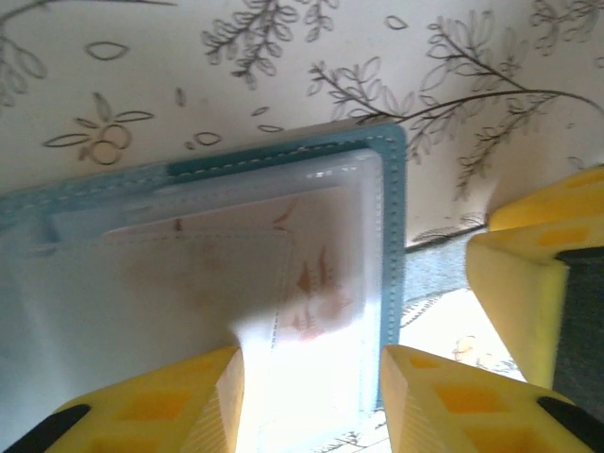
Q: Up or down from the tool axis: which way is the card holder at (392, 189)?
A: up
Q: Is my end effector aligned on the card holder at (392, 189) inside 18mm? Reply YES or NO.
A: NO
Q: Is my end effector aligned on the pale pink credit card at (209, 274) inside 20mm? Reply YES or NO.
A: NO
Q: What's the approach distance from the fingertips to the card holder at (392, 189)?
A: 26mm
